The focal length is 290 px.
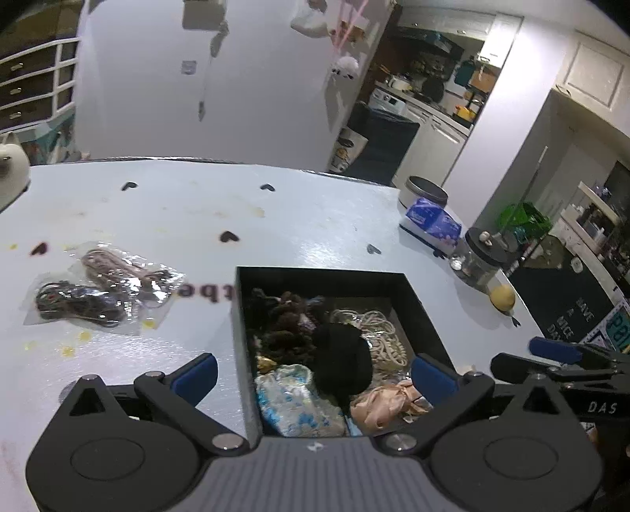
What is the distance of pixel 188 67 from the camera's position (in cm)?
77.1

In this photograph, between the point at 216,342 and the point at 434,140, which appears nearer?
the point at 216,342

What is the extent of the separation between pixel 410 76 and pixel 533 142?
6.645ft

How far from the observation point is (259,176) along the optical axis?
0.545m

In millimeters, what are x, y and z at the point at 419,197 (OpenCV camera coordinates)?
(234, -199, 600)

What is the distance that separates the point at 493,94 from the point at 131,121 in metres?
2.063

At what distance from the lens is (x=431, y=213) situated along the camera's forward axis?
1.751ft

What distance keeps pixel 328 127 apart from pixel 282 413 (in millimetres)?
1197

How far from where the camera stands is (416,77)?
2.498 metres

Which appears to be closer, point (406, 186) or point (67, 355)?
point (67, 355)

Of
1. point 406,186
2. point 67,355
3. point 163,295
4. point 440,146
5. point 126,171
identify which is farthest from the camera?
point 440,146

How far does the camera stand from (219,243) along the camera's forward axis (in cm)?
38.6

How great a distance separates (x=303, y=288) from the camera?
316 mm

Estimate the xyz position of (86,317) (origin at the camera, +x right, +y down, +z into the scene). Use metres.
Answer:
(-0.240, 0.031, 0.240)

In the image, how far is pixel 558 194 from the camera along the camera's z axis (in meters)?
1.438

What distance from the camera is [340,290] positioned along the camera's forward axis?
0.336 m

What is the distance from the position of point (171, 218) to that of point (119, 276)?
144 millimetres

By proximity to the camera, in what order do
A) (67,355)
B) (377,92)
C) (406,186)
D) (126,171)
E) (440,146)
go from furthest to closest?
(377,92) → (440,146) → (406,186) → (126,171) → (67,355)

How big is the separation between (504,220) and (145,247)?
1.933 meters

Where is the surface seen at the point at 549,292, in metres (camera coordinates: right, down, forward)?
(1.290, 0.028, 1.226)

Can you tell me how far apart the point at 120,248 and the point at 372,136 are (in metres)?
1.229

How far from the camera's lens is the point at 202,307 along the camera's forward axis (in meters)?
0.309

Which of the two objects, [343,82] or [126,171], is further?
[343,82]
